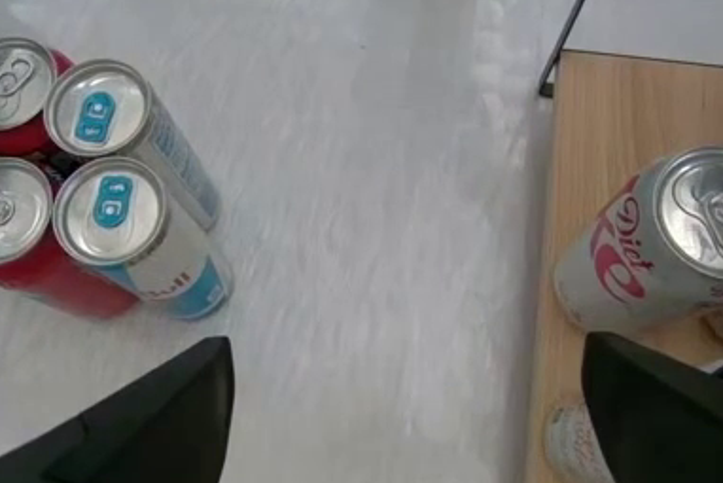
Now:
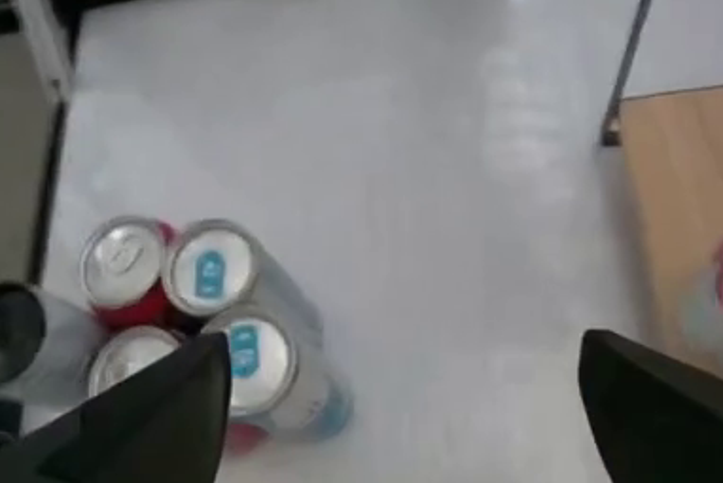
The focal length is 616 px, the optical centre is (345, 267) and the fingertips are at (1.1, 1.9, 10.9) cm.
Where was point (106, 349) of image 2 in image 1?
out of view
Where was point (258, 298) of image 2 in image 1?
[142, 152]
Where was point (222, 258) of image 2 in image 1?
[113, 102]
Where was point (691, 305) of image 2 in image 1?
[571, 255]
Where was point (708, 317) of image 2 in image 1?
[581, 269]
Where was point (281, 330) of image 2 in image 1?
[157, 189]
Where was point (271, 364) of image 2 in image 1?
[139, 221]
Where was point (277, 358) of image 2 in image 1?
[146, 217]
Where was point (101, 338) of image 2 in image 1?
out of view
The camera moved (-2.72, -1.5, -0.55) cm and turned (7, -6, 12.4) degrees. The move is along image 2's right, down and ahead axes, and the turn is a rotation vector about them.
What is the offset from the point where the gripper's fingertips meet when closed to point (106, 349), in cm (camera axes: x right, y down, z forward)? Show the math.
Match in image 1: out of view, so can't triangulate
Depth ≈ 31.8 cm
Right of the camera = (x − centre x) × depth ÷ focal length = (106 − 345) × 31.8 ÷ 616 = -12.3 cm
Down from the camera = (y − centre y) × depth ÷ focal length = (349 − 267) × 31.8 ÷ 616 = 4.2 cm
Offset = (right, down, depth) − fingertips = (-12.3, 4.2, 31.8) − (1.1, 1.9, 10.9) = (-13.4, 2.3, 20.9) cm
Between the fingers? no
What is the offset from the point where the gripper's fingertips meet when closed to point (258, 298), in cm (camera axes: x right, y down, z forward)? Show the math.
Match in image 1: (142, 152)
Lens distortion: small
With the camera's turn undone = (142, 152) rotated by (-7, 6, -12.4) degrees = (202, 268)
Disparity in x = 202 − 258 = -56 px
Pixels from centre = 202 − 345 = -143 px
Depth = (focal length × move right − pixels from centre × move ahead) ÷ disparity = (616 × (-2.72) − (-143) × (-0.55)) ÷ (-56) = (-1675.52 − 78.65) ÷ (-56) = -1754.17 ÷ (-56) = 31.3 cm
Right of the camera = (x − centre x) × depth ÷ focal length = (258 − 345) × 31.3 ÷ 616 = -4.4 cm
Down from the camera = (y − centre y) × depth ÷ focal length = (298 − 267) × 31.3 ÷ 616 = 1.6 cm
Offset = (right, down, depth) − fingertips = (-4.4, 1.6, 31.3) − (1.1, 1.9, 10.9) = (-5.5, -0.3, 20.4) cm
Between the fingers? no
